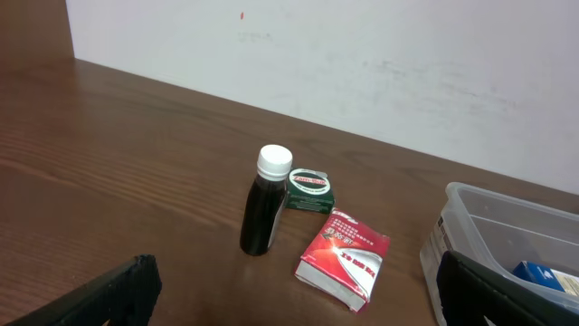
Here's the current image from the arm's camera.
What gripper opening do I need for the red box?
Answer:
Approximately 6.6 cm.
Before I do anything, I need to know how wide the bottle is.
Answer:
Approximately 3.6 cm.
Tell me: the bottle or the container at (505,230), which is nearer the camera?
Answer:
The bottle.
